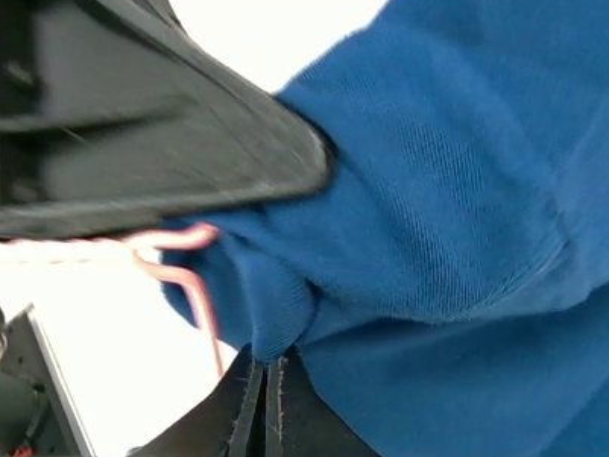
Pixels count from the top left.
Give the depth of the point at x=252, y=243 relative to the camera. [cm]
13.4 centimetres
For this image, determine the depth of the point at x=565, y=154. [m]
0.134 metres
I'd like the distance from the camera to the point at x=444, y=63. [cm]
13.0 centimetres
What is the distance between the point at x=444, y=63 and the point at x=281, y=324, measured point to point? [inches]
2.6 inches
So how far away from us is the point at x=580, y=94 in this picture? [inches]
5.6 inches
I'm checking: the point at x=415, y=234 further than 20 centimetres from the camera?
nope
